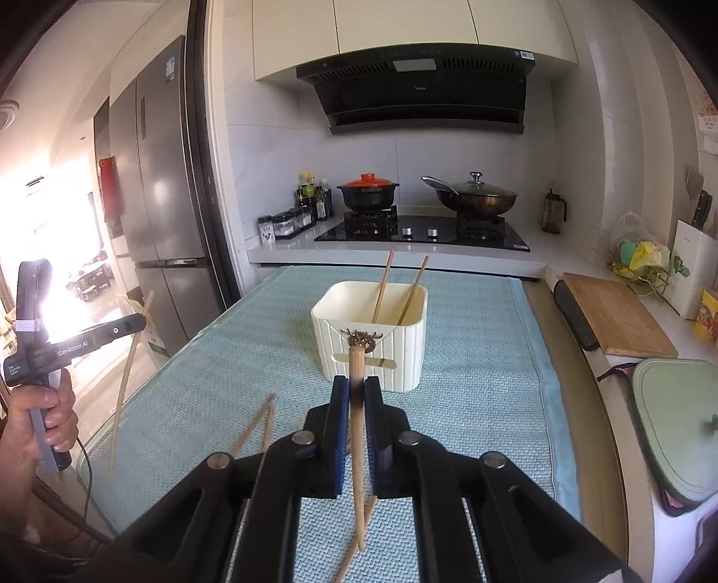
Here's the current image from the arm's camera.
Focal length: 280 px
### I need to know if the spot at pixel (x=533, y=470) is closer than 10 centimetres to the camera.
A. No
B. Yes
A. No

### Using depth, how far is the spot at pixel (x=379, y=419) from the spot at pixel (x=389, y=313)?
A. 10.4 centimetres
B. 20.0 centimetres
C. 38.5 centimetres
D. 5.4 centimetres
C. 38.5 centimetres

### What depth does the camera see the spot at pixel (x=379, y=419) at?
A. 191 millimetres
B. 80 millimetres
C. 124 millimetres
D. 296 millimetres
B. 80 millimetres

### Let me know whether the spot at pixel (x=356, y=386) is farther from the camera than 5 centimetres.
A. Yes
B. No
A. Yes

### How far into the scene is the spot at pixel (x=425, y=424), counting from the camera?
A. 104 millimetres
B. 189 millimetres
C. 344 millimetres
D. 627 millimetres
C. 344 millimetres

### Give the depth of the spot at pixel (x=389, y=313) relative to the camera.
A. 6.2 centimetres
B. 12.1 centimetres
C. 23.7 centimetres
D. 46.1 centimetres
D. 46.1 centimetres

